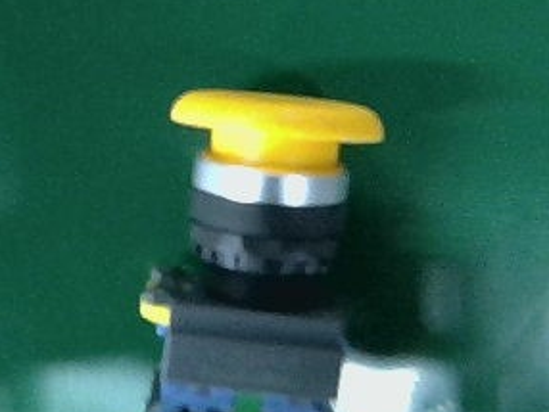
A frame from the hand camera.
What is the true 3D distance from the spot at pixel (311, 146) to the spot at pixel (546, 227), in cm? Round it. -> 6 cm
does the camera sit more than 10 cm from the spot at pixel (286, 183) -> yes
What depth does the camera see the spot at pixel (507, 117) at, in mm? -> 184 mm
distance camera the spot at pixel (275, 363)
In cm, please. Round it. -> 16 cm
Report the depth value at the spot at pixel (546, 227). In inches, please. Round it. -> 7 in
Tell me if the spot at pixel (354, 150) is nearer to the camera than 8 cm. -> no
